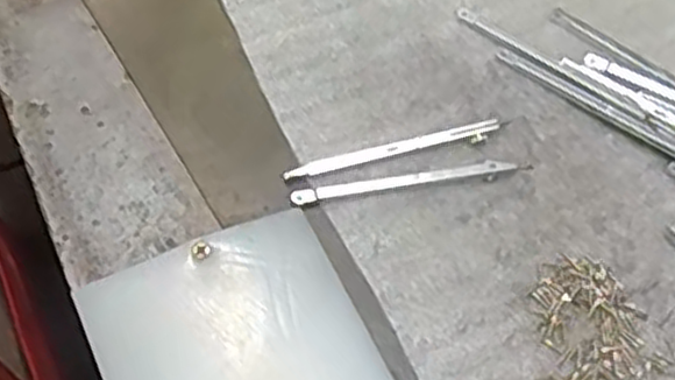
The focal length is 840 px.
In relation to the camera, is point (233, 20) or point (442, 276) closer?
point (442, 276)

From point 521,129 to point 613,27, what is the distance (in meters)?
0.073

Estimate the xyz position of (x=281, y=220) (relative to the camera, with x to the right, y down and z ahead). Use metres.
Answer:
(-0.022, 0.012, 0.329)

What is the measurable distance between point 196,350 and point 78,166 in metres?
0.095

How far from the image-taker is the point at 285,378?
301mm

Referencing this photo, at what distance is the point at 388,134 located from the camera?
0.353 metres

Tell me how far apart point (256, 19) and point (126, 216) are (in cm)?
10.9

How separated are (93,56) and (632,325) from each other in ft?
0.797

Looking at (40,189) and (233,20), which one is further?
(233,20)

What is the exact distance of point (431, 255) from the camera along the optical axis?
33.2cm

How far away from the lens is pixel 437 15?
0.386 m

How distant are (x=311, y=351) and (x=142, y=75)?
14.2 centimetres

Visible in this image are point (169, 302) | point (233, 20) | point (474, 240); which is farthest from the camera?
point (233, 20)

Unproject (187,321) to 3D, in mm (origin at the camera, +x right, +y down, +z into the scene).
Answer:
(-54, 47, 304)

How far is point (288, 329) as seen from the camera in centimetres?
31.0

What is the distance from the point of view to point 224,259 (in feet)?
1.041

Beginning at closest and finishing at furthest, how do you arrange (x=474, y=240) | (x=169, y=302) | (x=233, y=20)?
(x=169, y=302) < (x=474, y=240) < (x=233, y=20)

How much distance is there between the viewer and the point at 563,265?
33.4 cm

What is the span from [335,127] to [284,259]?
6.4 centimetres

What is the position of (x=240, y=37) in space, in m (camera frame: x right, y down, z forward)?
(-0.043, -0.067, 0.368)

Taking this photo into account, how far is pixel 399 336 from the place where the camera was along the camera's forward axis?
12.44 inches

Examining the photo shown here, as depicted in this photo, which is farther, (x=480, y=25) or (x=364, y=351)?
(x=480, y=25)

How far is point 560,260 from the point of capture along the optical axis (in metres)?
0.335
